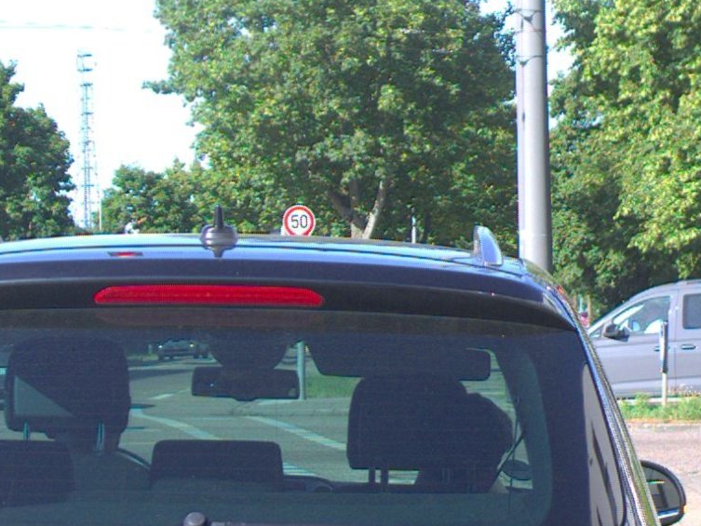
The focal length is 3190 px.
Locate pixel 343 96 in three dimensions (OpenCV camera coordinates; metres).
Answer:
(-0.16, -3.54, 68.48)

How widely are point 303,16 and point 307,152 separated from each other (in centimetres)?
302

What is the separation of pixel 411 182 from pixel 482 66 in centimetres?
293

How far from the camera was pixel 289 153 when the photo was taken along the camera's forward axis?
242ft

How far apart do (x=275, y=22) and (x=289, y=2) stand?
6113mm

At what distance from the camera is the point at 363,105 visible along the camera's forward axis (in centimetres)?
6757

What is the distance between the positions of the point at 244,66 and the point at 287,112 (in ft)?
4.39

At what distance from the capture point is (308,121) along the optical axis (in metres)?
67.8

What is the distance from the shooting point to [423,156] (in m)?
69.4

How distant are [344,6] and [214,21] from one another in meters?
4.74

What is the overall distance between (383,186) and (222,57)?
4.56 metres

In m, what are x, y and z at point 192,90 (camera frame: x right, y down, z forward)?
(-3.47, -3.75, 70.20)

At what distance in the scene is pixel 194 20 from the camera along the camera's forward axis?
231 ft

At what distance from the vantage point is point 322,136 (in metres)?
68.8

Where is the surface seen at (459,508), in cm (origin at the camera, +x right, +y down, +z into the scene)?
(16, 36, 476)

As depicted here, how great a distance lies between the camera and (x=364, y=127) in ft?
227

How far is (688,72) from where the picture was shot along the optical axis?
50998 mm

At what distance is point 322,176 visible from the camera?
69.0 meters
